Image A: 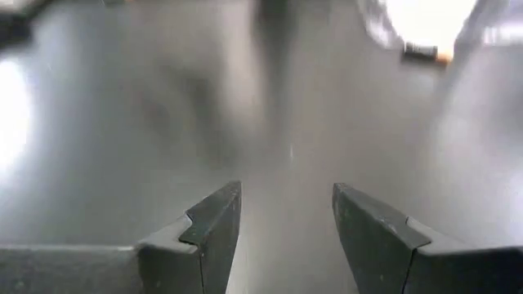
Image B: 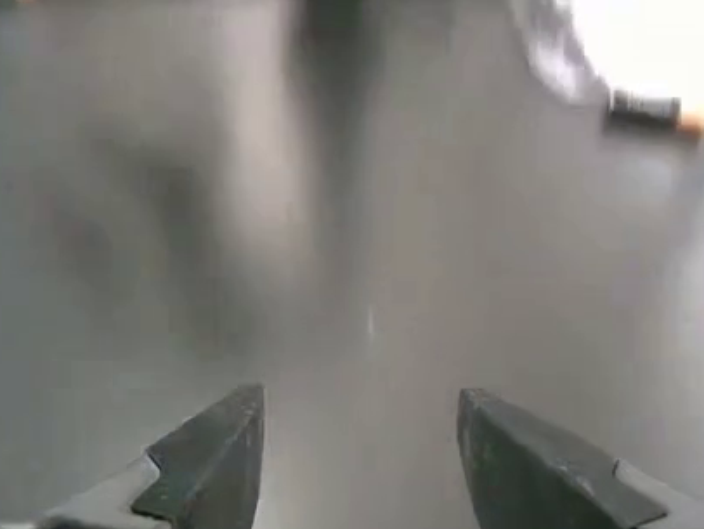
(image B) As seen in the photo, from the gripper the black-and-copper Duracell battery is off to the right.
